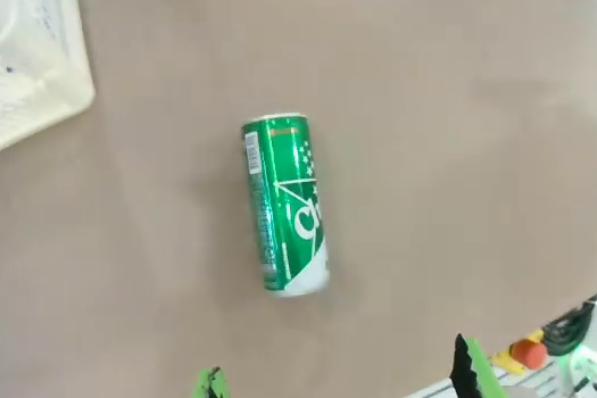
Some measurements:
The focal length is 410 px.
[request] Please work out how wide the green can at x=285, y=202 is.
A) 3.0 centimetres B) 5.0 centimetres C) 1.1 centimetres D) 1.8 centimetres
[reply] B)
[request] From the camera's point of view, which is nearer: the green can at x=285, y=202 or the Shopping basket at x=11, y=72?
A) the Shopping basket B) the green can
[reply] A)
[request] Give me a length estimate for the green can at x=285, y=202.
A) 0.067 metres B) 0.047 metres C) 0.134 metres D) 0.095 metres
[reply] C)
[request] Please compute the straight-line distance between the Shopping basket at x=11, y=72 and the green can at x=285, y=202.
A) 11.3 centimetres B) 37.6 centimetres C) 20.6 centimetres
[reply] C)
